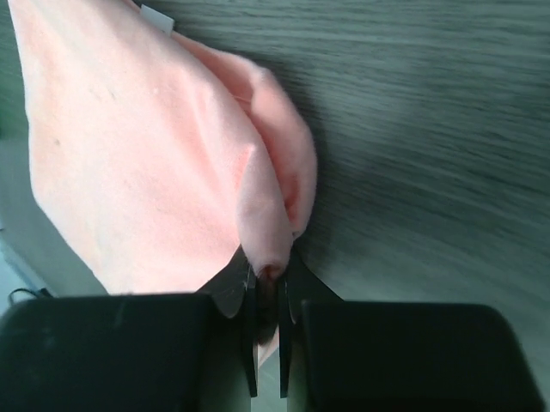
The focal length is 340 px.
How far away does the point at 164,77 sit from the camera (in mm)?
147

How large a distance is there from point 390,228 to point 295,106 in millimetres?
61

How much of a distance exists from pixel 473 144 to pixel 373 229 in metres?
0.047

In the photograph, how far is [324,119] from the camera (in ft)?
0.423

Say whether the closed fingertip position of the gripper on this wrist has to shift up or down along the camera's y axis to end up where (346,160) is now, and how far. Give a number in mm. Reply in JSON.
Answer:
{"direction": "up", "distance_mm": 35}

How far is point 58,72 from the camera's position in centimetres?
21.2

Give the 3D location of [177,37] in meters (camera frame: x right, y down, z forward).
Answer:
(-0.043, -0.074, 0.146)

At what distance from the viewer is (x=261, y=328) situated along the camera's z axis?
0.107 m

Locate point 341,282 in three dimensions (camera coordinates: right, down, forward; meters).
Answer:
(0.030, 0.035, 0.152)

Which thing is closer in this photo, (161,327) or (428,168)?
(161,327)

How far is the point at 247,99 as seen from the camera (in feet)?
0.434

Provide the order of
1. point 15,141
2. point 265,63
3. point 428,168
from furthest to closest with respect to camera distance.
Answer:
1. point 15,141
2. point 265,63
3. point 428,168

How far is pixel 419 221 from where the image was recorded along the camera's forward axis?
119 mm

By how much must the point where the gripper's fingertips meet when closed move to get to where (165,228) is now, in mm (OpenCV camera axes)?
(-60, -5, 42)

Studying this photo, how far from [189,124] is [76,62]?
100 mm

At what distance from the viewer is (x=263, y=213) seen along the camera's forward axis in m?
0.117

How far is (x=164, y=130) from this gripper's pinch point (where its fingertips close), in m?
0.075

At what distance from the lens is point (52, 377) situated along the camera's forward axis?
0.098 feet

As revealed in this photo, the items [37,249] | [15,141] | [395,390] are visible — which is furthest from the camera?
[37,249]

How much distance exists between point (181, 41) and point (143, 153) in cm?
6.5

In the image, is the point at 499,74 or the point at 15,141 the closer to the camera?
the point at 499,74

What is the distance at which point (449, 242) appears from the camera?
115 mm

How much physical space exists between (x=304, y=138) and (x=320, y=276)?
6.8cm

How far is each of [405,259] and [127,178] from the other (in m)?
0.160

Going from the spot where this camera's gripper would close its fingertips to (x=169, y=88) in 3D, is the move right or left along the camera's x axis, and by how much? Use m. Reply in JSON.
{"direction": "left", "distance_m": 0.044}

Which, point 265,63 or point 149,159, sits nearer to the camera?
point 265,63

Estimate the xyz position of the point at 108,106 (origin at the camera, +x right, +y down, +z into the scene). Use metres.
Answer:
(-0.094, -0.056, 0.187)
